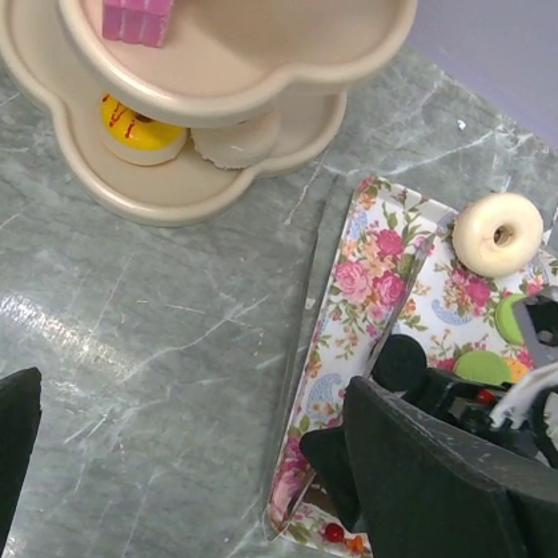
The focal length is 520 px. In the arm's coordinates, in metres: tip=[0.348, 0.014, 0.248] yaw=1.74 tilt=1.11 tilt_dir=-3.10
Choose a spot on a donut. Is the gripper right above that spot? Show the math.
Donut: pixel (498, 231)
Spot straight below the gripper: (120, 413)
Error right in the picture ≈ 0.303 m
Error up in the picture ≈ 0.156 m
Picture right, in the arm's axes = (cos(yaw), sin(yaw)) = (cos(1.74), sin(1.74)) = (-0.168, 0.986)
Picture up, in the arm's axes = (-sin(yaw), cos(yaw)) = (-0.986, -0.168)
Move = error right × picture right + error up × picture up = 0.303 × (-0.168, 0.986) + 0.156 × (-0.986, -0.168) = (-0.205, 0.273) m
Goal = tip + move = (0.348, 0.014) + (-0.205, 0.273) = (0.143, 0.287) m
Distance to move = √((-0.205)² + 0.273²) = 0.341 m
Lined up (within 0.02 m)? 0.341 ≥ 0.02, so no
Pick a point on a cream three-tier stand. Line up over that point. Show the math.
Cream three-tier stand: pixel (187, 187)
Spot straight below the gripper: (120, 413)
Error right in the picture ≈ 0.040 m
Error up in the picture ≈ 0.171 m
Picture right, in the arm's axes = (cos(yaw), sin(yaw)) = (cos(1.74), sin(1.74)) = (-0.168, 0.986)
Picture up, in the arm's axes = (-sin(yaw), cos(yaw)) = (-0.986, -0.168)
Move = error right × picture right + error up × picture up = 0.040 × (-0.168, 0.986) + 0.171 × (-0.986, -0.168) = (-0.175, 0.011) m
Goal = tip + move = (0.348, 0.014) + (-0.175, 0.011) = (0.173, 0.025) m
Distance to move = √((-0.175)² + 0.011²) = 0.175 m
Lined up to begin with (within 0.02 m)? 0.175 ≥ 0.02, so no
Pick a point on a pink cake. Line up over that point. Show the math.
Pink cake: pixel (136, 19)
Spot straight below the gripper: (120, 413)
Error right in the picture ≈ -0.015 m (measured in the arm's xy plane; from this camera angle, the point appears right of the landing spot)
Error up in the picture ≈ 0.187 m
Picture right, in the arm's axes = (cos(yaw), sin(yaw)) = (cos(1.74), sin(1.74)) = (-0.168, 0.986)
Picture up, in the arm's axes = (-sin(yaw), cos(yaw)) = (-0.986, -0.168)
Move = error right × picture right + error up × picture up = -0.015 × (-0.168, 0.986) + 0.187 × (-0.986, -0.168) = (-0.182, -0.046) m
Goal = tip + move = (0.348, 0.014) + (-0.182, -0.046) = (0.166, -0.032) m
Distance to move = √((-0.182)² + (-0.046)²) = 0.188 m
Lined up to begin with (within 0.02 m)? 0.188 ≥ 0.02, so no
